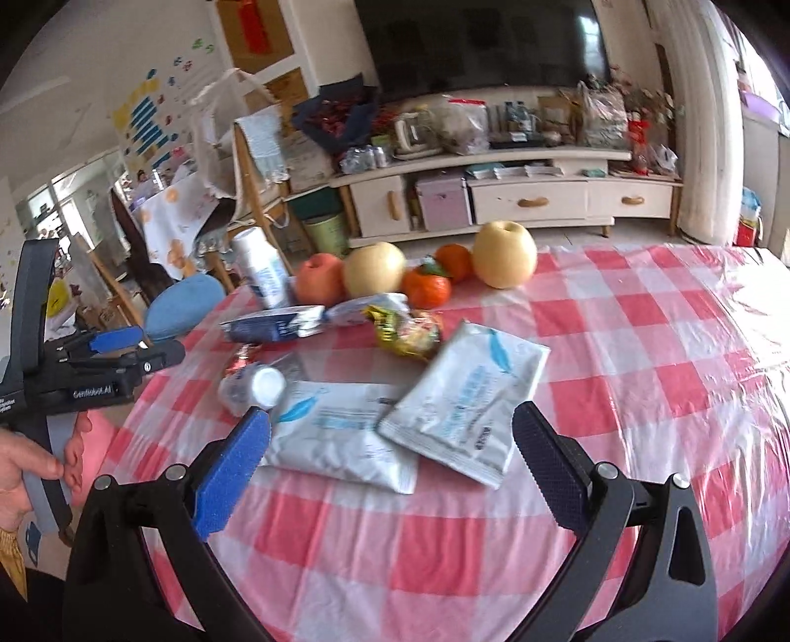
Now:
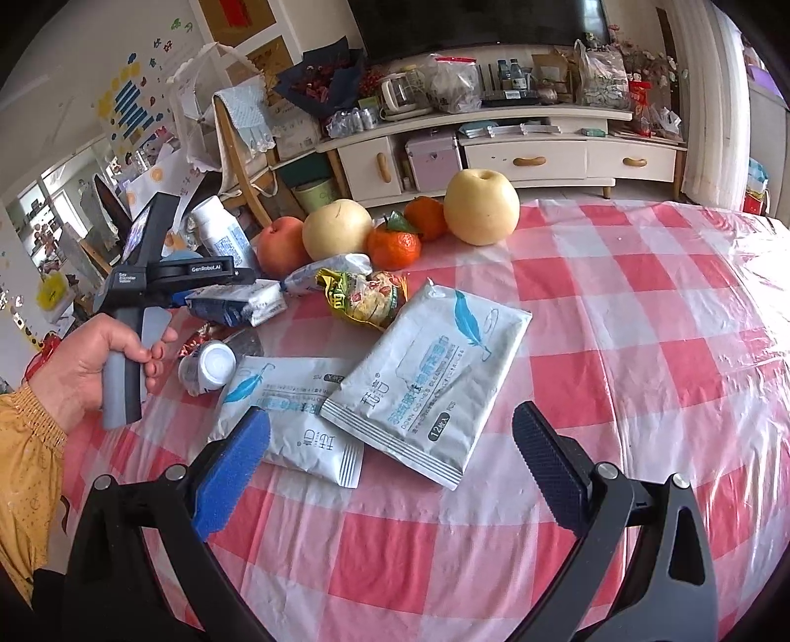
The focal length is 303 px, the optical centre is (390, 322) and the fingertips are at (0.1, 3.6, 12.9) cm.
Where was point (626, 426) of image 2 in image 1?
[629, 434]
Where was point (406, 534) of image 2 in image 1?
[459, 529]
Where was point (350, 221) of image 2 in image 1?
[390, 263]
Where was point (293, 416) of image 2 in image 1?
[352, 433]
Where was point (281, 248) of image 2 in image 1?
[320, 283]
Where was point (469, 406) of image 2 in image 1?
[505, 422]
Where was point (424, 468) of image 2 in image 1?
[472, 473]
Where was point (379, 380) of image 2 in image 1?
[429, 402]
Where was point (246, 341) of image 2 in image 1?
[289, 367]
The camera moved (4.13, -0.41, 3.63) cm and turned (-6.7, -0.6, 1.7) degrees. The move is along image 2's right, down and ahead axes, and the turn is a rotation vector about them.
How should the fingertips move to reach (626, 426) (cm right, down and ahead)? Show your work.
In image 1: (629, 434)
Lens distortion: too large to triangulate
Estimated depth ≈ 13.6 cm
Right of the camera ≈ 14.5 cm
Down from the camera ≈ 6.5 cm
Offset = (right, down, depth) - fingertips = (14.5, 6.5, 13.6) - (0.1, 3.6, 12.9) = (14.4, 2.9, 0.7) cm
If I closed now, would that point be between the fingertips? no
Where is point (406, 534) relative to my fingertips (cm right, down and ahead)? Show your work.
In image 1: (459, 529)
Lens distortion: too large to triangulate
Estimated depth ≈ 13.8 cm
Right of the camera ≈ 0.9 cm
Down from the camera ≈ 11.8 cm
Offset = (right, down, depth) - fingertips = (0.9, 11.8, 13.8) - (0.1, 3.6, 12.9) = (0.8, 8.2, 0.9) cm
If I closed now, would that point be between the fingertips? no
